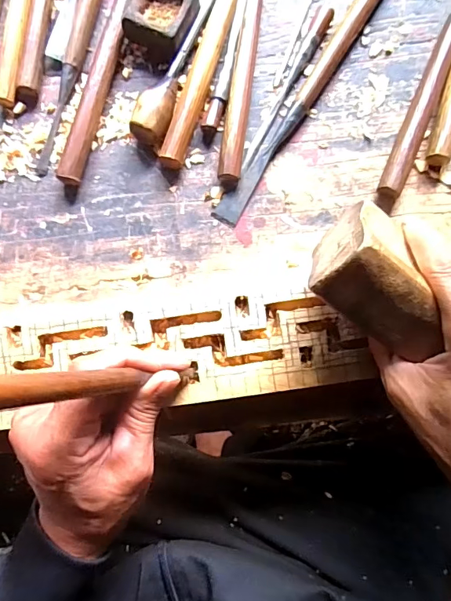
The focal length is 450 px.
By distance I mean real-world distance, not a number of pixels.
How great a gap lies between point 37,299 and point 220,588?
0.263m

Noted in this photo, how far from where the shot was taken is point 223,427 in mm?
346

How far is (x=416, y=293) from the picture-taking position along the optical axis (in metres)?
0.248

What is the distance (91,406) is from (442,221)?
11.64 inches

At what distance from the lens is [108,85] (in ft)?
1.184

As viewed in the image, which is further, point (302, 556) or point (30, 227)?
point (302, 556)

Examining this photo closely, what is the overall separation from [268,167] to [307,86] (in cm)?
6.7

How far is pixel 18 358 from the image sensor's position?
31.4 cm

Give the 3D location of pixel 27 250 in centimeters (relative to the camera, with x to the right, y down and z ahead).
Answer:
(-15.6, -3.9, 35.2)

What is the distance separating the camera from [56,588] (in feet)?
0.885

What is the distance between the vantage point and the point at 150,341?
0.320 m

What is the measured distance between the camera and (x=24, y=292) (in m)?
0.348

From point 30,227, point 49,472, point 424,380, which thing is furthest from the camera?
point 30,227

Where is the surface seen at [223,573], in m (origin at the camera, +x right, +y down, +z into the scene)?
(-0.001, 0.212, 0.345)

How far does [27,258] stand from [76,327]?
0.263 ft

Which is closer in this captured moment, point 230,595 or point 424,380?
point 424,380

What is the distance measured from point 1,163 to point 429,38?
35.9 cm

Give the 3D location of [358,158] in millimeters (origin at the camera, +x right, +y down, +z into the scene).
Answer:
(105, -112, 367)

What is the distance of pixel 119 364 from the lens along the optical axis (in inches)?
9.77

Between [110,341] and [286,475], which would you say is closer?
[110,341]

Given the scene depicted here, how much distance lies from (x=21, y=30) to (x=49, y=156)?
0.330ft

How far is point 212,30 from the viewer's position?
14.31 inches

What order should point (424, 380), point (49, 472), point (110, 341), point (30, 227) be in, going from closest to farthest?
point (49, 472) → point (424, 380) → point (110, 341) → point (30, 227)
